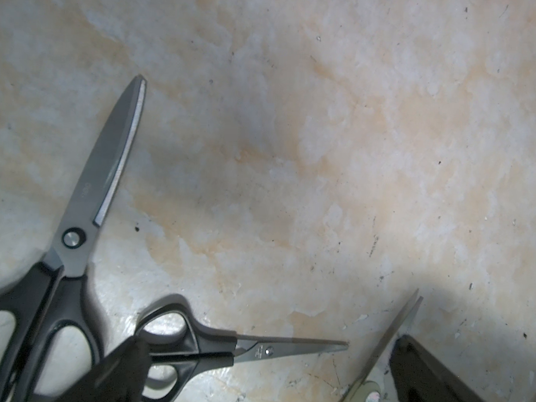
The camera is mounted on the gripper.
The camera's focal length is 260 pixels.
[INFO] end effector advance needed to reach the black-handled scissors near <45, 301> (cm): 2.8
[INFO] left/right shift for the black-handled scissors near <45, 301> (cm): 11.1 left
